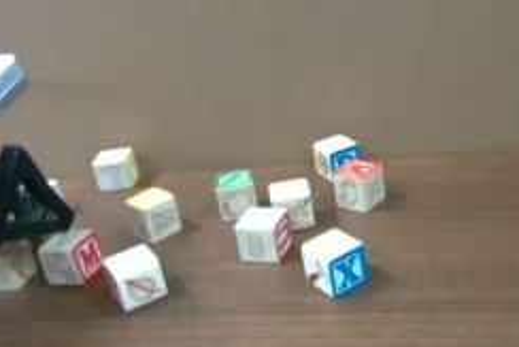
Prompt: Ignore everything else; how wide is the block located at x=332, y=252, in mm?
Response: 39 mm

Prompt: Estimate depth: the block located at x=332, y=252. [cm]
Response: 44.7 cm

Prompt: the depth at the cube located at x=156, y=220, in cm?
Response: 54.3 cm

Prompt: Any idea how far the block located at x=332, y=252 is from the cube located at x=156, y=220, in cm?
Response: 17.3 cm

